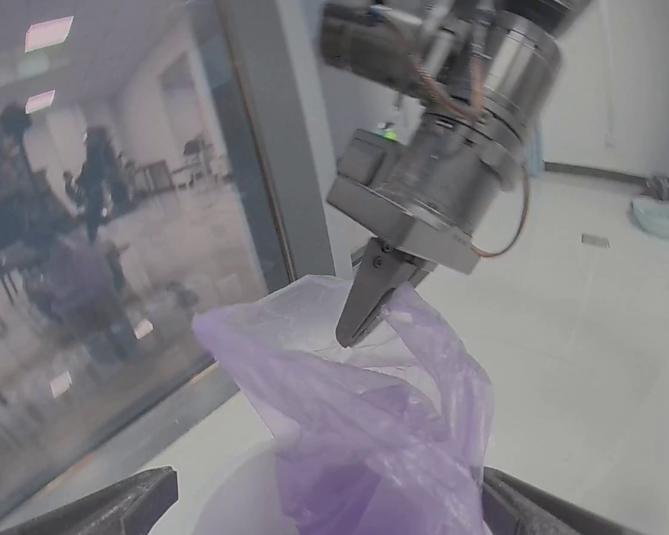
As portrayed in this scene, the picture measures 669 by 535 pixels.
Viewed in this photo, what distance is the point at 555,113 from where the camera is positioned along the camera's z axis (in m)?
1.950

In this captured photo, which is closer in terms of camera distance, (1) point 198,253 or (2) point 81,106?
(2) point 81,106

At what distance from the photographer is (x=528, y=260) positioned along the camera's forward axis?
0.966m

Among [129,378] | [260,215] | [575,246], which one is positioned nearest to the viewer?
[129,378]

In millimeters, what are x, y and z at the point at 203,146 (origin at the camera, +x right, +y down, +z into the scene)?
(-273, -267, 621)

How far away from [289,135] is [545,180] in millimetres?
2038

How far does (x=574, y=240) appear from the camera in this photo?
1.061 metres

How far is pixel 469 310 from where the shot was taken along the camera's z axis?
77.8 centimetres

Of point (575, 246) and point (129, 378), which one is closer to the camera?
point (129, 378)

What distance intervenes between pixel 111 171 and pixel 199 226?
0.699ft

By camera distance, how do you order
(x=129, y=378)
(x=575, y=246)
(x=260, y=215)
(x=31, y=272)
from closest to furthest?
(x=31, y=272) → (x=129, y=378) → (x=260, y=215) → (x=575, y=246)

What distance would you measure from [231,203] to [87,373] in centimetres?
48.0

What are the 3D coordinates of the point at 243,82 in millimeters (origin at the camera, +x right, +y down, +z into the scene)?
(-188, -407, 616)

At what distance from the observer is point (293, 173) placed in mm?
663

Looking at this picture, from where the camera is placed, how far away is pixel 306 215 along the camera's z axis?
688mm

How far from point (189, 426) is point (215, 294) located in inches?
11.90

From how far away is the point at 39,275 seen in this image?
0.404m

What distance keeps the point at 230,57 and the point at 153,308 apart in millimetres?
566

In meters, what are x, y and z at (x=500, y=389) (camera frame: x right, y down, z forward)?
(0.330, 0.228, 0.538)

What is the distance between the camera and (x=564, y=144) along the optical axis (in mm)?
2012

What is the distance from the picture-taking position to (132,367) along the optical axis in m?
0.547

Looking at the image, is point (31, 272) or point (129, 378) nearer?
point (31, 272)

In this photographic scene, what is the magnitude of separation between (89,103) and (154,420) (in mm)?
646
